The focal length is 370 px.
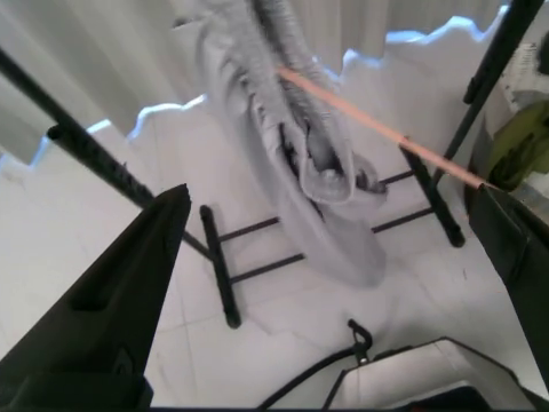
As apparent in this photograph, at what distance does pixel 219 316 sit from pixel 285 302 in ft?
0.670

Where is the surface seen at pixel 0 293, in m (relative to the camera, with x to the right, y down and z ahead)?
(-0.889, 0.286, 1.258)

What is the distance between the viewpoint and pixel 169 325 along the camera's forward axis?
1135 mm

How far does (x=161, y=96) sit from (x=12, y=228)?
0.699 meters

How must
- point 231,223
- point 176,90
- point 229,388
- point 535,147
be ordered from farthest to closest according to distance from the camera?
1. point 176,90
2. point 231,223
3. point 229,388
4. point 535,147

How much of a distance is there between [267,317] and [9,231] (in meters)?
0.961

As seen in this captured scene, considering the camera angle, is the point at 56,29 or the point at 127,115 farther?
the point at 127,115

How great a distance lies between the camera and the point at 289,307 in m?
1.099

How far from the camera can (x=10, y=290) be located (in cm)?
125.6

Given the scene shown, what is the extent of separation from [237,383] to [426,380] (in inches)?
20.80

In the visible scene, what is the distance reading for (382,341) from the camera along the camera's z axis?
3.348 ft

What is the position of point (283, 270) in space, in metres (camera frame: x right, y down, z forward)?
(0.031, 0.201, 1.144)

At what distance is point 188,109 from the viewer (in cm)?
143.5

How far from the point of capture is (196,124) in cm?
140.0

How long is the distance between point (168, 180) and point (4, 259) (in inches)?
23.89

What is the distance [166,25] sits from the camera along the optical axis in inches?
45.57

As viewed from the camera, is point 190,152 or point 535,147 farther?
point 190,152

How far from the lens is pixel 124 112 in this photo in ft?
4.549

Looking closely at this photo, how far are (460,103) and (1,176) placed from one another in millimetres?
1708

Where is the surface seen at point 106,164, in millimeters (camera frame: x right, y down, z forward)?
(-266, -67, 610)

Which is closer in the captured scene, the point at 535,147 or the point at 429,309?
the point at 535,147

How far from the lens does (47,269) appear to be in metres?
1.266

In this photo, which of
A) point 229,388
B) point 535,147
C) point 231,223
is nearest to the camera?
point 535,147
